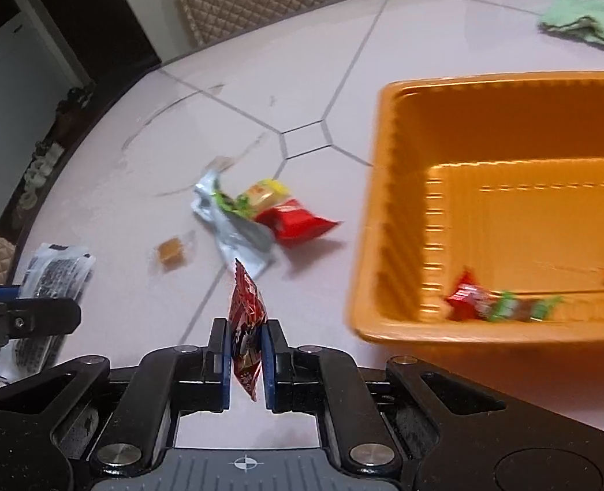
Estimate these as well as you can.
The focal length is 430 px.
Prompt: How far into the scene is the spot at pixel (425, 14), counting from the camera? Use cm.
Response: approx. 53.3 centimeters

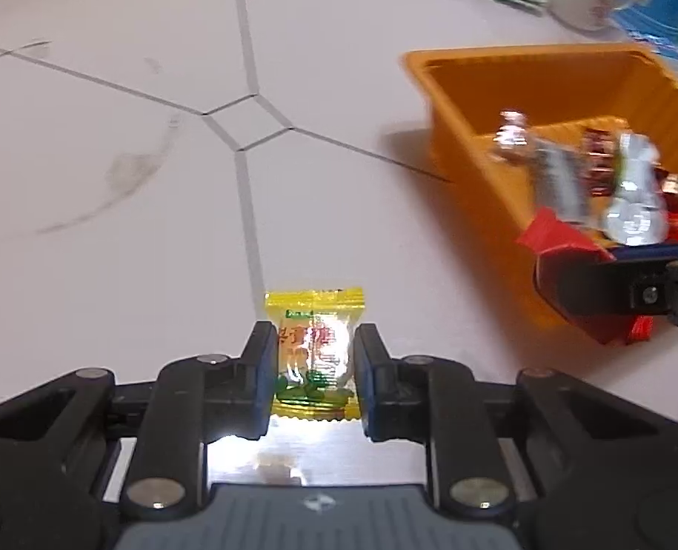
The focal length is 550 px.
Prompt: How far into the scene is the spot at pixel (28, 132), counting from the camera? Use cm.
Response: approx. 34.1 centimeters

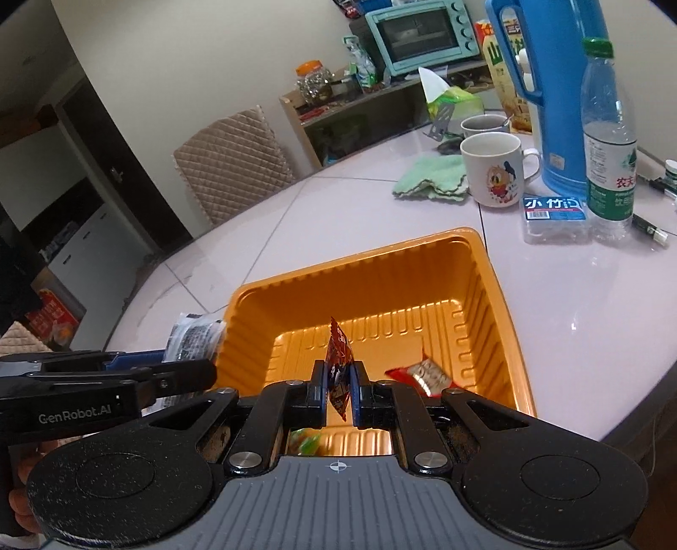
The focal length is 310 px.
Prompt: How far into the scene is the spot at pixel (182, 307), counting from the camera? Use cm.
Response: approx. 53.6 centimeters

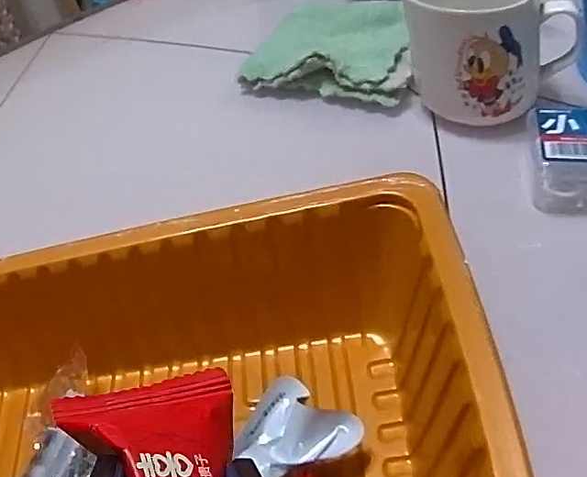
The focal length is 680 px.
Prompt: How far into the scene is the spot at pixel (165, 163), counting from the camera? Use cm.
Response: approx. 45.0 centimeters

